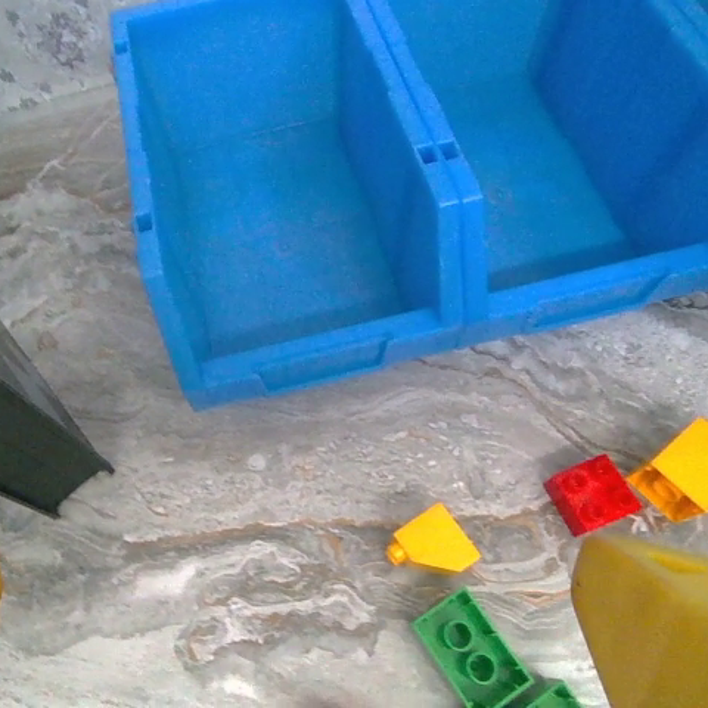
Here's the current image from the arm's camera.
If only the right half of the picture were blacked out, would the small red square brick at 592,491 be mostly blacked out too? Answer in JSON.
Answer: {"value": "yes"}
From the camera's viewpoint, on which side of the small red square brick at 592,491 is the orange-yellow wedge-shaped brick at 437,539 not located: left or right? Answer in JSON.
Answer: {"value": "right"}
